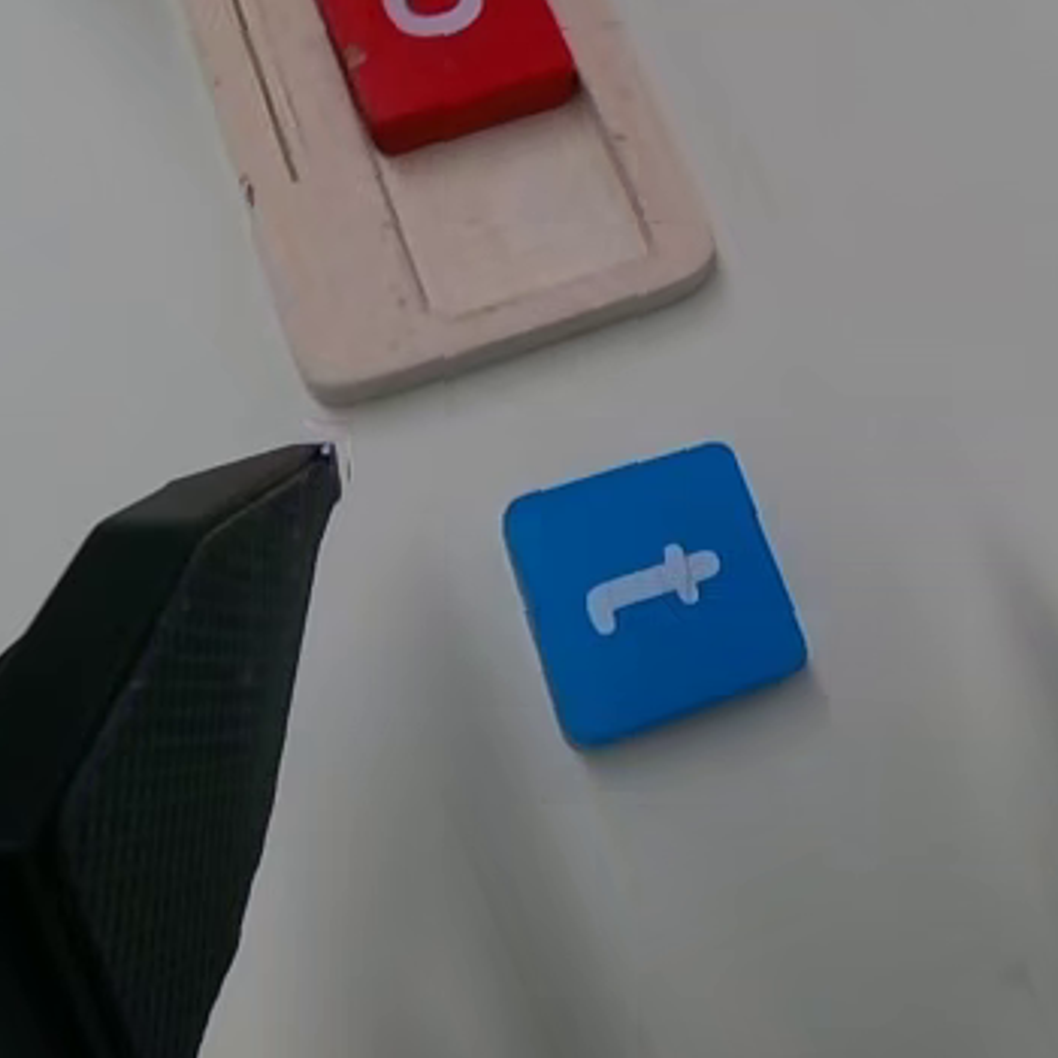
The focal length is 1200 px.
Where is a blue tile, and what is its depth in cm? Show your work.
Pixel: (648, 572)
Edge pixels: (532, 631), (773, 551)
Apparent size = √((773 − 532)² + (631 − 551)²) = 254 px
Real size ≈ 3.2 cm
Distance = focal length × real size / apparent size = 1200 × 3.2 / 254 = 15.1 cm
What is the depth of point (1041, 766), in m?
0.157
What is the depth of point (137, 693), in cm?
6.4
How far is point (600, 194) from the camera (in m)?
0.176
